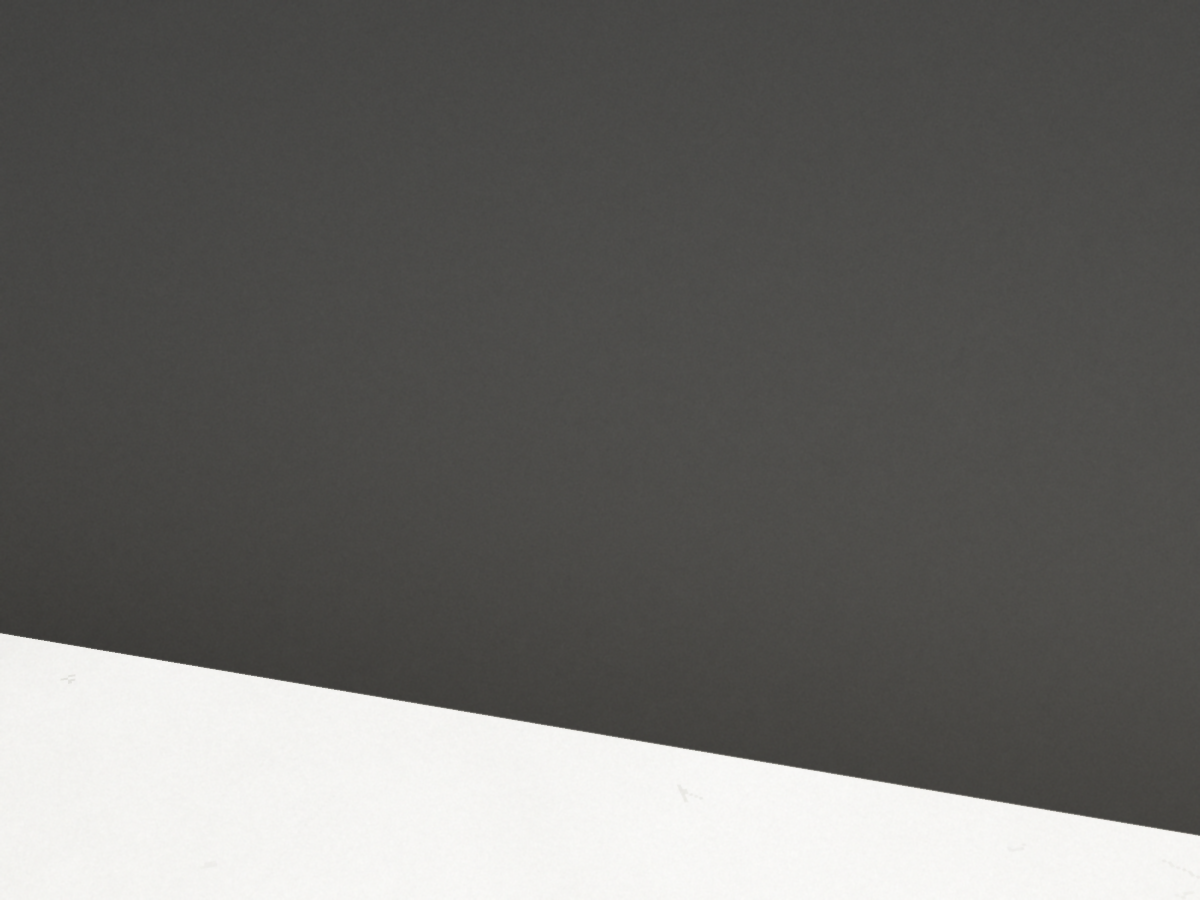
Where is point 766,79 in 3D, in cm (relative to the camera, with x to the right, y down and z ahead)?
(1.6, -3.6, 17.0)

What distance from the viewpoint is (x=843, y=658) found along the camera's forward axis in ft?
0.664

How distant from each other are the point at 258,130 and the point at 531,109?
0.031 m

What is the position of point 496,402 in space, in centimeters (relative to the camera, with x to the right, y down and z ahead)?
(-1.2, -0.5, 19.7)

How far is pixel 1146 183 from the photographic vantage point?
0.542 ft

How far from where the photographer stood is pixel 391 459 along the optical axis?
0.205 m

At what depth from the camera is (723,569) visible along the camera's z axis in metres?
0.201

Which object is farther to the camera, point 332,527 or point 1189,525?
point 332,527

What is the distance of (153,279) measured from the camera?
202 millimetres

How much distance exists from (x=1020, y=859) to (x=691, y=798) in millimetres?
38

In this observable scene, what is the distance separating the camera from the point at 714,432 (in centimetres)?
19.2

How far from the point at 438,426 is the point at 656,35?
5.4 cm

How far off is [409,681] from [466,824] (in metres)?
0.024

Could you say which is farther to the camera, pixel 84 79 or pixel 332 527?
pixel 332 527

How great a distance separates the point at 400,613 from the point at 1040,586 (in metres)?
0.078

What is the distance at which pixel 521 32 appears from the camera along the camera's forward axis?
0.572 feet

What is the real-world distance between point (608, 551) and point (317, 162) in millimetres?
55

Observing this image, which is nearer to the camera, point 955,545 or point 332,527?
point 955,545

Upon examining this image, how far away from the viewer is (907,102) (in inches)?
6.59

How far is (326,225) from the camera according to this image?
7.55 inches

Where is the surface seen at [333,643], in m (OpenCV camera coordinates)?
(-0.034, 0.025, 0.223)
